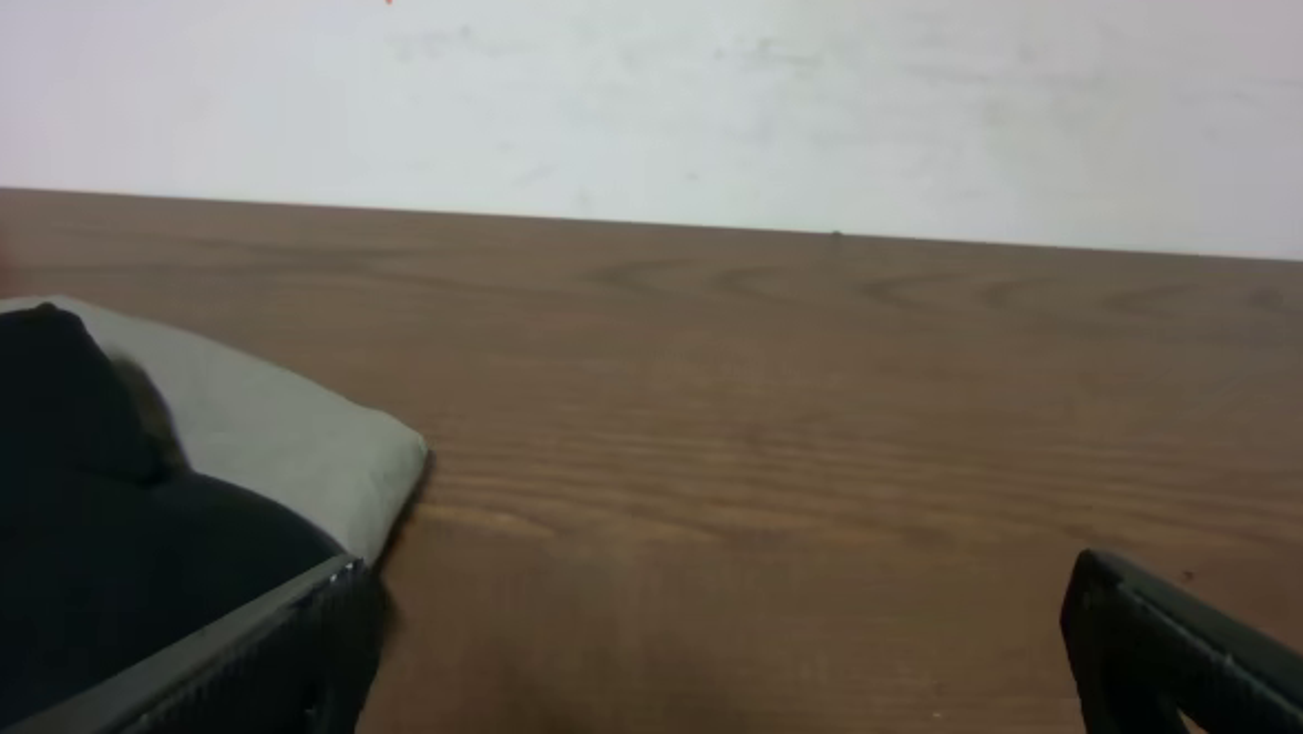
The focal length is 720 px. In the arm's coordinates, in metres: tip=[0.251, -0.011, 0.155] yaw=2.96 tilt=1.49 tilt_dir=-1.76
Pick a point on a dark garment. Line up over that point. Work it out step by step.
Dark garment: at (138, 546)
Where the gripper would land: below the picture
Gap right in the picture ≈ -0.148 m
Gap up in the picture ≈ 0.073 m
Picture right, in the arm's axes = (cos(yaw), sin(yaw)) = (cos(2.96), sin(2.96)) = (-0.984, 0.181)
Picture up, in the arm's axes = (-sin(yaw), cos(yaw)) = (-0.181, -0.984)
Move = gap right × picture right + gap up × picture up = -0.148 × (-0.984, 0.181) + 0.073 × (-0.181, -0.984) = (0.132, -0.099) m
New position = tip + move = (0.251, -0.011) + (0.132, -0.099) = (0.383, -0.110) m
Length of the move = √(0.132² + (-0.099)²) = 0.165 m
Already lined up (within 0.02 m)? 0.165 ≥ 0.02, so no
